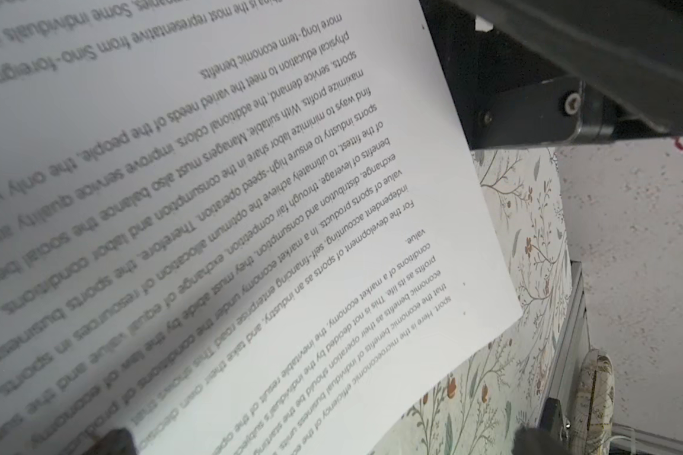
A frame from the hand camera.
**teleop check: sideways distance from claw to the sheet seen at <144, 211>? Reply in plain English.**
The off-center distance of the sheet seen at <144, 211> from the gripper centerline is 1.8 inches left.

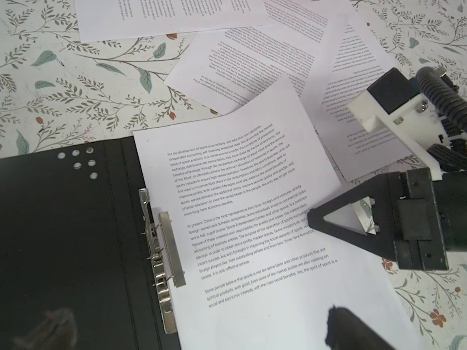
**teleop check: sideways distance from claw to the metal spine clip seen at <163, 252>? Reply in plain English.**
The off-center distance of the metal spine clip seen at <163, 252> from the gripper centerline is 1.6 inches left.

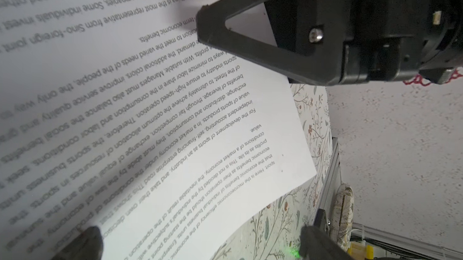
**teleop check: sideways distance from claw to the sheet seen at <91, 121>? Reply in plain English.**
The off-center distance of the sheet seen at <91, 121> from the gripper centerline is 2.0 inches left.

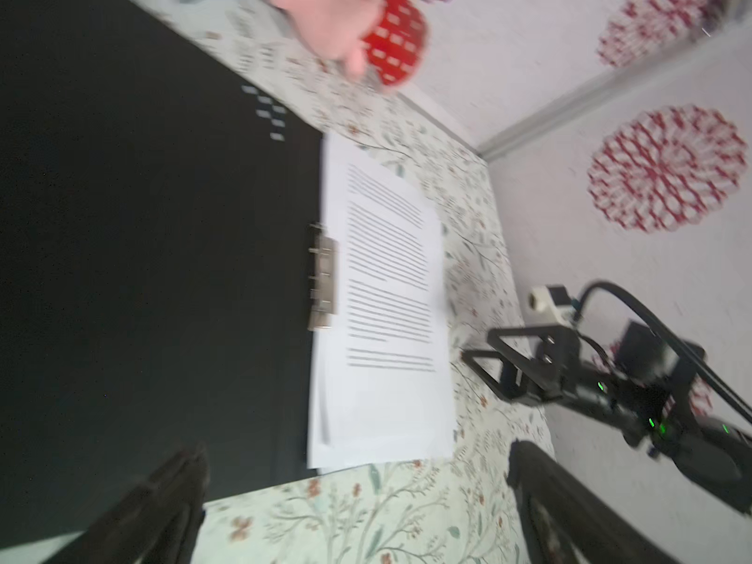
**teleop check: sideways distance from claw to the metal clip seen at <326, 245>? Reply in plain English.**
The off-center distance of the metal clip seen at <326, 245> from the gripper centerline is 1.3 inches left.

